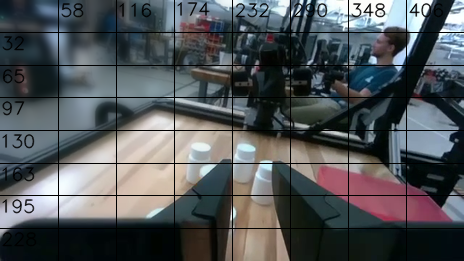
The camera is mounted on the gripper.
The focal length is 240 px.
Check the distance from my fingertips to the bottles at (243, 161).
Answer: The bottles at (243, 161) lies roughly 33.8 cm from the fingertips.
